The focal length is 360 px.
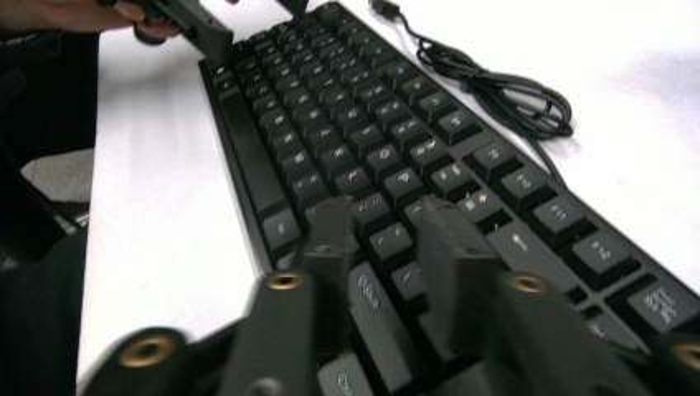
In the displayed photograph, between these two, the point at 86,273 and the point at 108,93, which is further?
the point at 108,93

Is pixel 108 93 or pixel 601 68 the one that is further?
pixel 108 93

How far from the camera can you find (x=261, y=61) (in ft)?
0.873

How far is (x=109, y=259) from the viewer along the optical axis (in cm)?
19.4

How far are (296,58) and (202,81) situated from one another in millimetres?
95

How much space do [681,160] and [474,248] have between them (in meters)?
0.156

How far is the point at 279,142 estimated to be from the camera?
0.652ft

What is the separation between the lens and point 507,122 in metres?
0.195

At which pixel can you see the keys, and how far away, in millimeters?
(355, 124), 194 millimeters

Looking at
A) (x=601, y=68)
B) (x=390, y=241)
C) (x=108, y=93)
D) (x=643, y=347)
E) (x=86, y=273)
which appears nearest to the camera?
(x=643, y=347)

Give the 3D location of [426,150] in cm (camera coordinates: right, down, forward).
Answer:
(3.6, -2.2, 17.0)

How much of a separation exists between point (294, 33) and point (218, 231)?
0.564ft

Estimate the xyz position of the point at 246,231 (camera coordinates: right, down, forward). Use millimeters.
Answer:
(-49, 16, 171)

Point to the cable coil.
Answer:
[504,91]

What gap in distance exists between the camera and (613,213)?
0.497ft

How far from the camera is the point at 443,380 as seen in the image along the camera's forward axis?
0.372 feet

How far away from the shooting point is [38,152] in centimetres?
115.7

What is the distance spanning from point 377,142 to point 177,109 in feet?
0.585

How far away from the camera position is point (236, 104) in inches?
9.21
